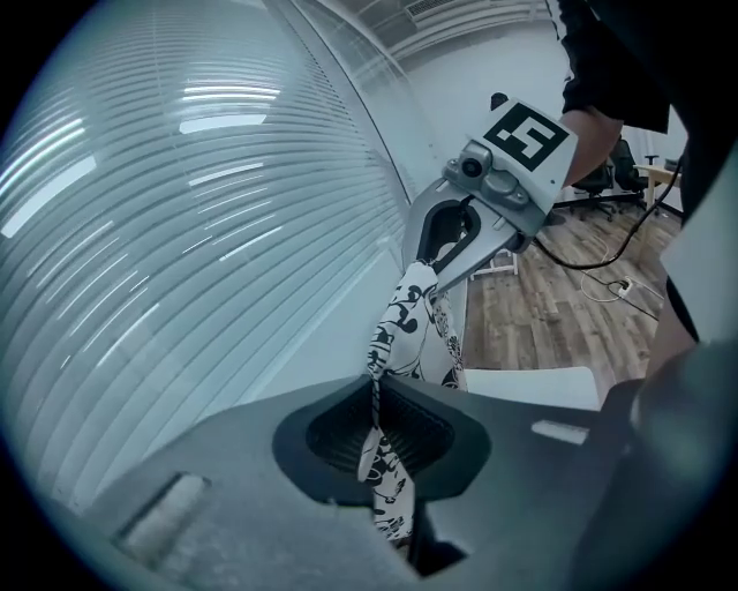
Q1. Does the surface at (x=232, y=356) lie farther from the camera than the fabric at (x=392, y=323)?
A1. yes

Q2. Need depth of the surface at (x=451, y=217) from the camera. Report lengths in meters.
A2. 0.159m from the camera.

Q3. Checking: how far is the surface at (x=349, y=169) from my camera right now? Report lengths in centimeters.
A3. Its depth is about 36.0cm.

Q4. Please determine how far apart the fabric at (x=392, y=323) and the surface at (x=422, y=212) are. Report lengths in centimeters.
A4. Around 11.1cm, point to point.

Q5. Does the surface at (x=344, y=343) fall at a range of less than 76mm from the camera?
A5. no

